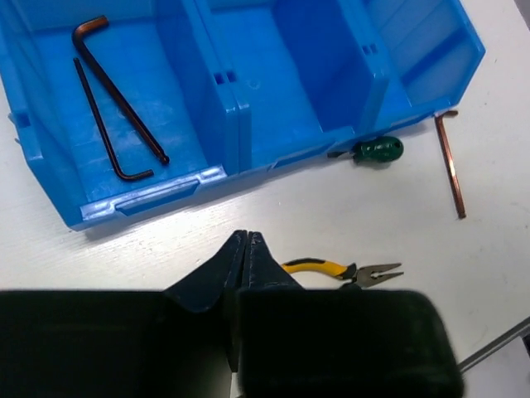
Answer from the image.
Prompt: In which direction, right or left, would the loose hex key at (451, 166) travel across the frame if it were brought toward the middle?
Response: left

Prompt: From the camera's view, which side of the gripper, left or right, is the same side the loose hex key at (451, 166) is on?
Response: right

